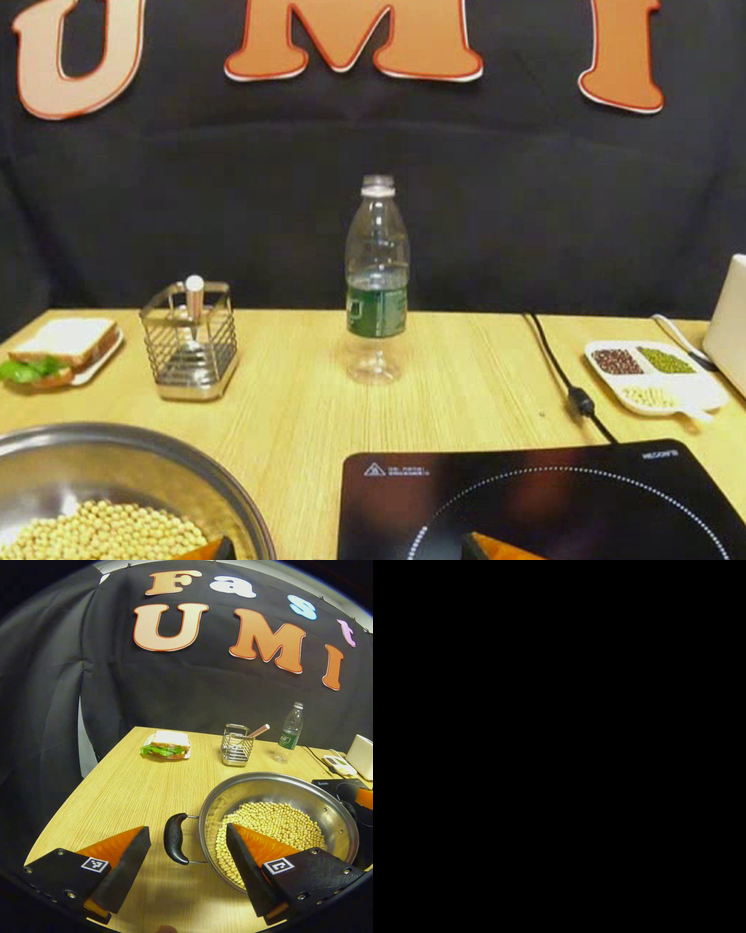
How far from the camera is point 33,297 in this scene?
641 millimetres

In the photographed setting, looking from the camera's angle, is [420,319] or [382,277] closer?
[382,277]

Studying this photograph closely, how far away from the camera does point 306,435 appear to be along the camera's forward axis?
1.258 ft

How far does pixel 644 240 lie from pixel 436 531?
638 millimetres

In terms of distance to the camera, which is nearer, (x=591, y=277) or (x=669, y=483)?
(x=669, y=483)

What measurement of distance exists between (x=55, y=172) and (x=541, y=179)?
732 mm

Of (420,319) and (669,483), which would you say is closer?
(669,483)

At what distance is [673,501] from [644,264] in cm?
55.0

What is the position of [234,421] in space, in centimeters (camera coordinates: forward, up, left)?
(40.4, -14.9, 13.2)

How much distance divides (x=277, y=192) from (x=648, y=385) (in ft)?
1.78

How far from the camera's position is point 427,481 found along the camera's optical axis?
0.27 m

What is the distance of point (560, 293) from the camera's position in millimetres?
683

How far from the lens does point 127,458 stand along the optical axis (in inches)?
10.16

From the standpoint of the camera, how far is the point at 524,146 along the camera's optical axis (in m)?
0.61

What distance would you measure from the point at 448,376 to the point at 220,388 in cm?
24.0

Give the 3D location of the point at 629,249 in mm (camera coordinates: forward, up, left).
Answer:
(661, 71, -412)

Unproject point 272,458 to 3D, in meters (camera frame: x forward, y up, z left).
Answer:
(0.351, -0.167, 0.084)

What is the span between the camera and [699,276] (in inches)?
26.80

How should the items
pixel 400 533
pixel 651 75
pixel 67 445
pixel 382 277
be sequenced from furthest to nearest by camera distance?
1. pixel 651 75
2. pixel 382 277
3. pixel 67 445
4. pixel 400 533

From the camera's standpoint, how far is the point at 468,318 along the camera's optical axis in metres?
0.63

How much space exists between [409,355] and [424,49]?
46.3 cm

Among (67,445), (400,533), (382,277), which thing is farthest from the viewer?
(382,277)

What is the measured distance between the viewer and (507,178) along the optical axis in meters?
0.62
